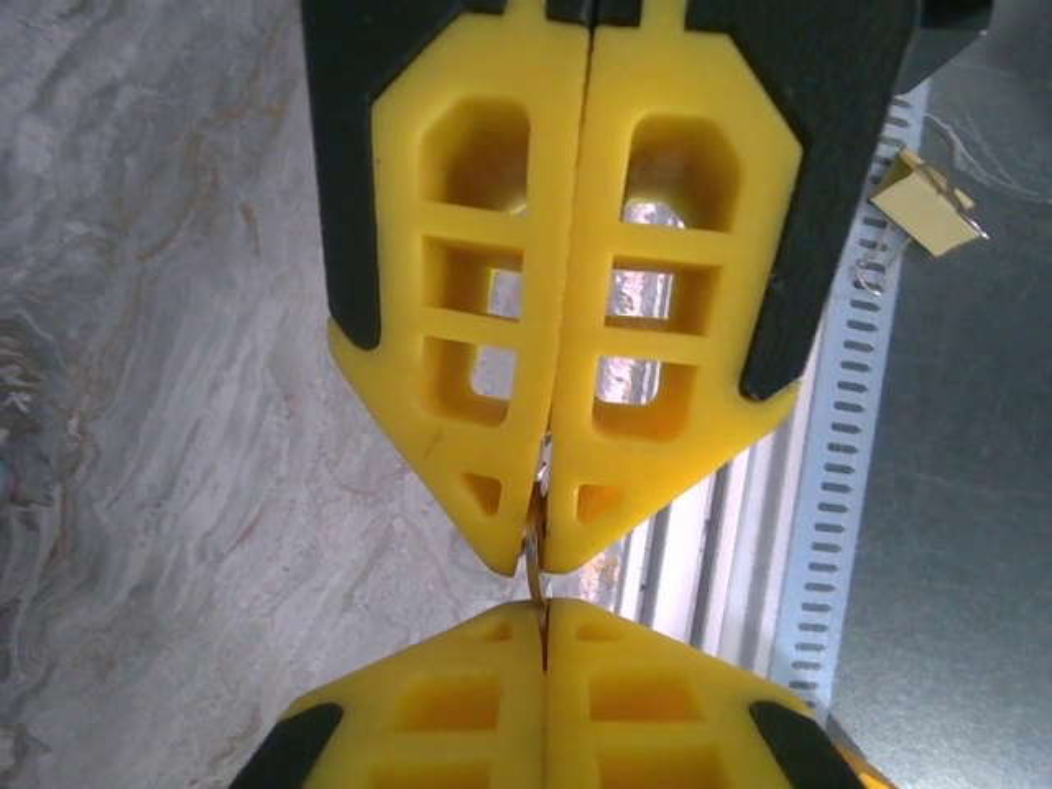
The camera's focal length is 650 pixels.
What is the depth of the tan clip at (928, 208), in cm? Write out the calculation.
True size ~ 5.5 cm
Edges: (886, 171), (968, 242)
Size in the image = sqrt((968 - 886)**2 + (242 - 171)**2) = 108 px
Distance from the camera = focal length * true size / size in the image = 650 * 5.5 / 108 = 33.1 cm
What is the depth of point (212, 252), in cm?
28.6
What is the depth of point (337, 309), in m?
0.069
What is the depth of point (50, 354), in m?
0.277
